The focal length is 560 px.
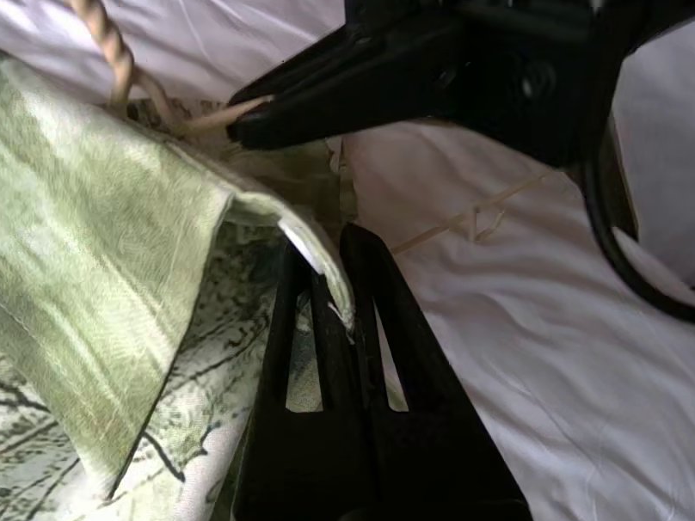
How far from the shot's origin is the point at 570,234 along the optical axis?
1.522ft

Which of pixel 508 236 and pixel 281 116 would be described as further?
pixel 508 236

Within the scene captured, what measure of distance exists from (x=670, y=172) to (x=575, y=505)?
31.58 inches

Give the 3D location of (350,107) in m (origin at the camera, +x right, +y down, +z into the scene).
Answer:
(0.000, -0.043, 0.159)

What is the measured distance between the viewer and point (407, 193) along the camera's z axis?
17.02 inches

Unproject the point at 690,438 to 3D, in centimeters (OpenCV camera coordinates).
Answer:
(24.0, 12.6, 42.1)

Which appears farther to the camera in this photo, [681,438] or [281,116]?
[681,438]

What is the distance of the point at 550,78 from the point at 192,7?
367 mm

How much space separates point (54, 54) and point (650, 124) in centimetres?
98.3

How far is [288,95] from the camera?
0.500 feet

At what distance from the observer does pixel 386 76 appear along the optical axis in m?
0.160

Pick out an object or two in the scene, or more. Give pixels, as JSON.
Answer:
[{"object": "hanger", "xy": [98, 24]}, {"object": "shirt", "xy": [43, 235]}]

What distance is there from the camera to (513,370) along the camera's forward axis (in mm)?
395

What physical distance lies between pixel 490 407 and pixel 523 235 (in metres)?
0.141

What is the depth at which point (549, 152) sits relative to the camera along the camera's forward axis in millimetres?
174

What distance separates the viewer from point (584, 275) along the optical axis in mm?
449

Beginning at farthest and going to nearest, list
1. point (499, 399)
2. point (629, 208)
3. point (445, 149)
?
point (629, 208)
point (445, 149)
point (499, 399)

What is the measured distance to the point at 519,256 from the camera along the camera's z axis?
1.433 ft
